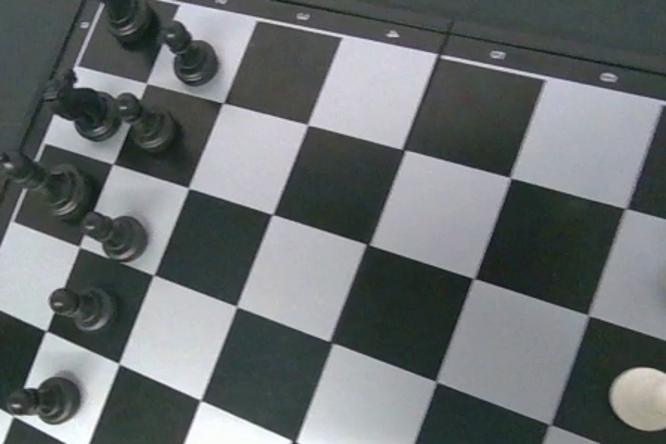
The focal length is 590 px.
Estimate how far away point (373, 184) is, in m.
0.18
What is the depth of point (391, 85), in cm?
18.2
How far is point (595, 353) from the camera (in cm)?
15.5
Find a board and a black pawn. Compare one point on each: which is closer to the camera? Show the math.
Board: at (419, 224), depth ≈ 17.3 cm
Black pawn: at (197, 61), depth ≈ 19.3 cm
Comparison: 17.3 < 19.3
Closer: board
